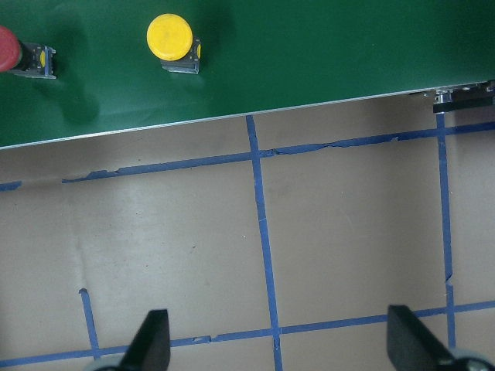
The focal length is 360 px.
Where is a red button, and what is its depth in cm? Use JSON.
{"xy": [5, 48], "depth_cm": 31.2}
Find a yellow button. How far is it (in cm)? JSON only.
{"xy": [170, 37], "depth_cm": 32.5}
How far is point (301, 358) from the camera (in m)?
0.491
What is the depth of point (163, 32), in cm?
32.4
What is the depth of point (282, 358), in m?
0.491
